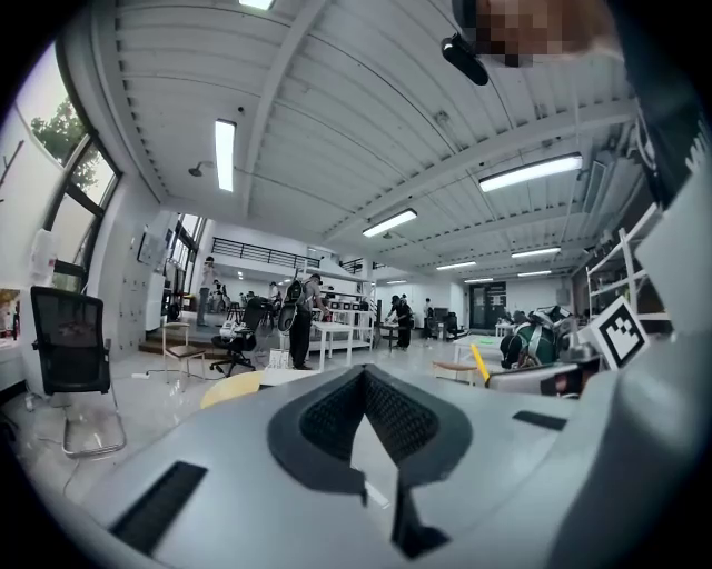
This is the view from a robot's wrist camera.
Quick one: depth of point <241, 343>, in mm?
About 2023 millimeters.
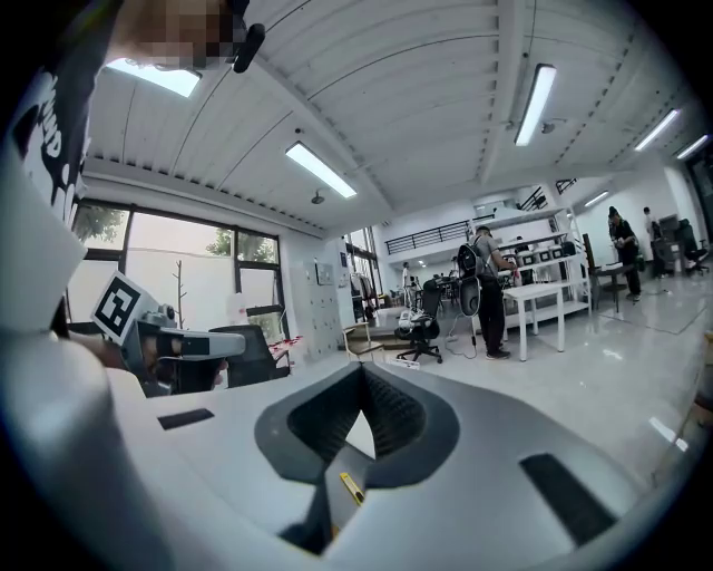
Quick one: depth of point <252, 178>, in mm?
About 2029 millimeters.
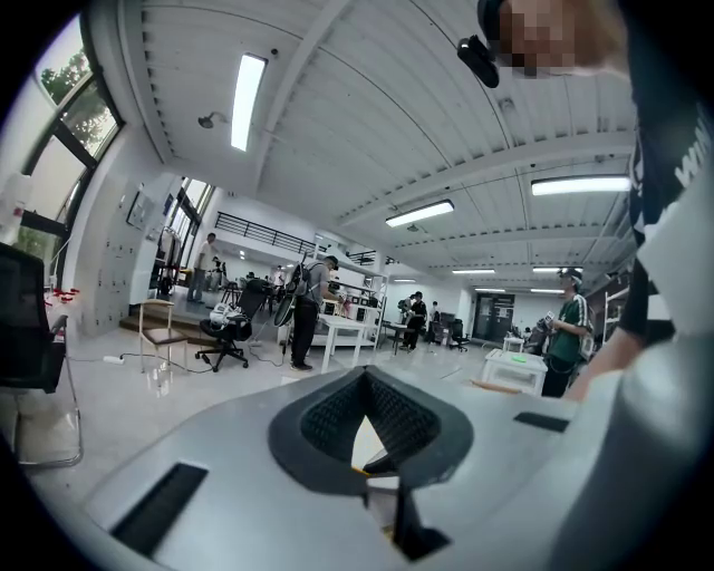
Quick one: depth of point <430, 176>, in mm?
About 1988 millimeters.
